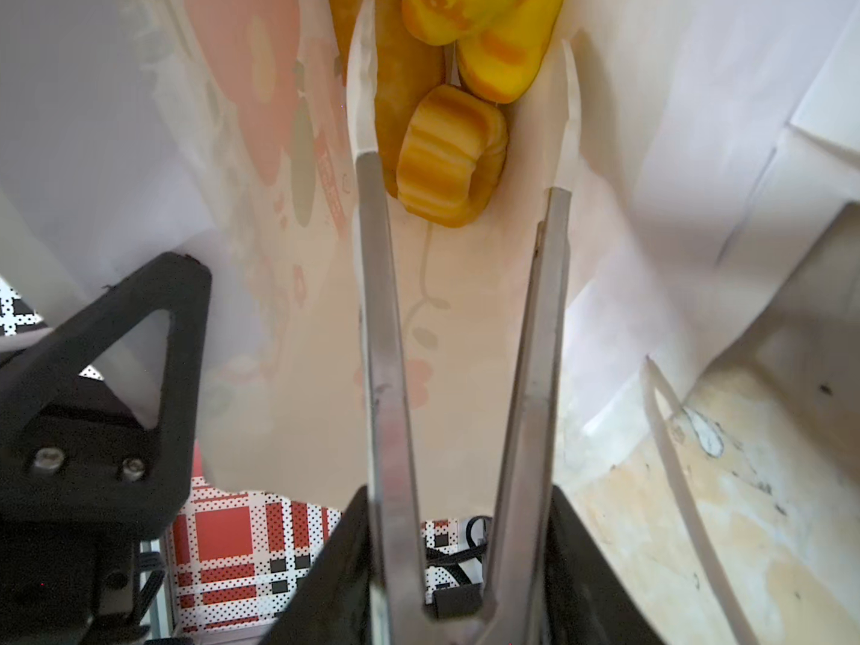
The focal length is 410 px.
Operator: Is the yellow loaf near [454, 147] less than 10 centimetres from the gripper's fingertips? True or false?
Robot: False.
